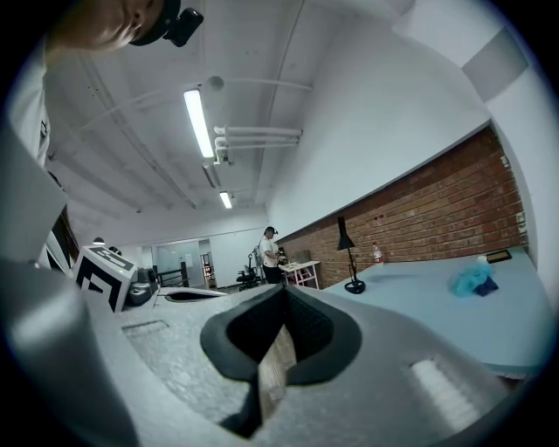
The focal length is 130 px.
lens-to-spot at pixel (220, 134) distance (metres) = 1.61
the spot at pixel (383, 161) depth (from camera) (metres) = 0.80
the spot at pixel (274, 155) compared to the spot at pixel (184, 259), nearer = spot at pixel (274, 155)
